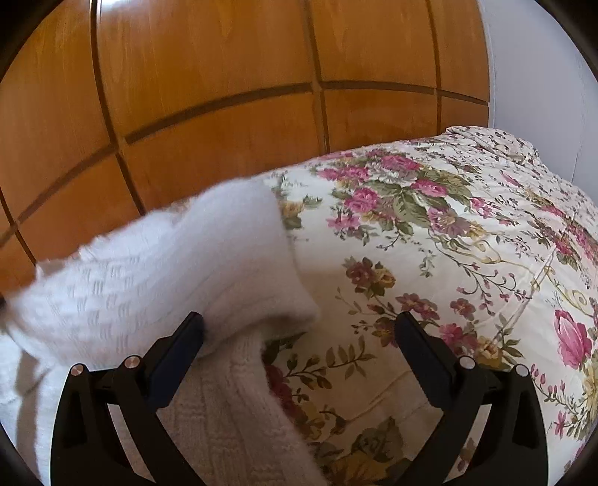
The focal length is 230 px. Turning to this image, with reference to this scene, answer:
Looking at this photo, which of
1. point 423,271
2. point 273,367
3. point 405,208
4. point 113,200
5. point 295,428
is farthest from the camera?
point 113,200

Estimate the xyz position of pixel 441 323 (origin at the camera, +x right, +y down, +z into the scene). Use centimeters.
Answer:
(9.1, 4.7, 12.1)

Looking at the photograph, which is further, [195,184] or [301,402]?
[195,184]

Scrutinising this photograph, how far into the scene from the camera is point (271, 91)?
340 millimetres

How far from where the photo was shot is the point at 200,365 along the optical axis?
0.11 meters

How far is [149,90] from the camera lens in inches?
10.00

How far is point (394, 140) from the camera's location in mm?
492

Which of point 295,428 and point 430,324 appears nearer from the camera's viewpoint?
point 295,428

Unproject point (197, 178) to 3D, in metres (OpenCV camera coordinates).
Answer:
(-0.191, -0.136, 0.387)

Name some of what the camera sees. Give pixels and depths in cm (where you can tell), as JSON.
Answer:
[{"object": "white wall", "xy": [542, 75]}, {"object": "garment", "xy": [150, 269], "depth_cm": 15.2}, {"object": "floral bedspread", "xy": [449, 243], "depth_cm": 18.1}]

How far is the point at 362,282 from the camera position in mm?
161

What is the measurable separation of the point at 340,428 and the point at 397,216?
0.20 m

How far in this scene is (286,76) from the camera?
0.33 m

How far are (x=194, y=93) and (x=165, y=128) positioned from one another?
0.261ft

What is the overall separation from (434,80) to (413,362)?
68.6 centimetres

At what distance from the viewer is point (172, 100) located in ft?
0.93

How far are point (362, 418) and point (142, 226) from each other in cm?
25.2

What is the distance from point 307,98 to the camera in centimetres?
37.0
